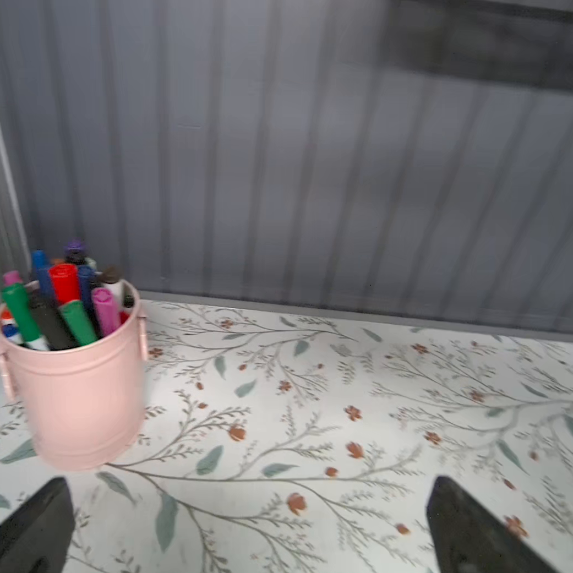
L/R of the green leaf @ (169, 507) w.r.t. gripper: left
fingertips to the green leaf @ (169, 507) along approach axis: 0.11 meters
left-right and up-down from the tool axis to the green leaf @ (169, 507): 0.06 meters left, 0.18 meters down
